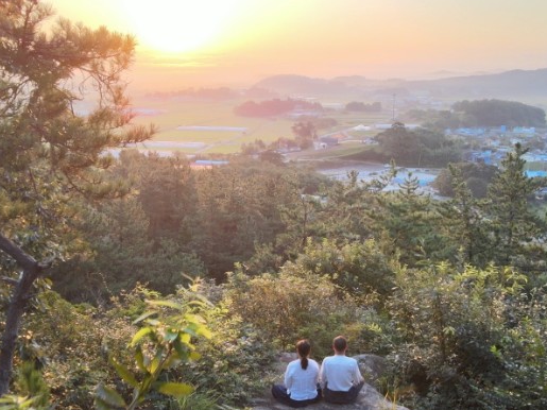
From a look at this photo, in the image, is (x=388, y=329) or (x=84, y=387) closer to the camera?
(x=84, y=387)

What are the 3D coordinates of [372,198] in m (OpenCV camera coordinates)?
(5.24, -0.36, 26.57)

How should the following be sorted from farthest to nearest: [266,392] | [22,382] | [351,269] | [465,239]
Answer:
1. [465,239]
2. [351,269]
3. [266,392]
4. [22,382]

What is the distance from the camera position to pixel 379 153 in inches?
2647

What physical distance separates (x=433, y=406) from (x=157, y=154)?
32.3 m

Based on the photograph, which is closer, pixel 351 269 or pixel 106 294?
pixel 351 269

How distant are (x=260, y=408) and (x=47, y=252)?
3.10 metres

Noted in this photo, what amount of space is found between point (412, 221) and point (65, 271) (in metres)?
14.1

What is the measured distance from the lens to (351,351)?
338 inches

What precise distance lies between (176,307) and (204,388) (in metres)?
5.13

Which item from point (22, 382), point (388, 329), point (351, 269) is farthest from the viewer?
point (351, 269)

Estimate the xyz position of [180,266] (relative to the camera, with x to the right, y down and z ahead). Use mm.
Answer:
(-4152, 2717, 22270)

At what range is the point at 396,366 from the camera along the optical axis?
295 inches

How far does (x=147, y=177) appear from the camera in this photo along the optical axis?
1158 inches

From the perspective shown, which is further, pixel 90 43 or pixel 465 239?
pixel 465 239

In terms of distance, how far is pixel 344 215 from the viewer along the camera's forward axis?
25.2m

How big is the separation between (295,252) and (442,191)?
30.8 m

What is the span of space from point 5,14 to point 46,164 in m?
1.70

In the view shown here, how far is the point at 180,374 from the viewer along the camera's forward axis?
5958 millimetres

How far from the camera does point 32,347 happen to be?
528 cm

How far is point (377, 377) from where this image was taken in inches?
294

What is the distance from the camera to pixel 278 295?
864cm

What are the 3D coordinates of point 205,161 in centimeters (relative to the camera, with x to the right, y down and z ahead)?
(-742, -469, 5473)
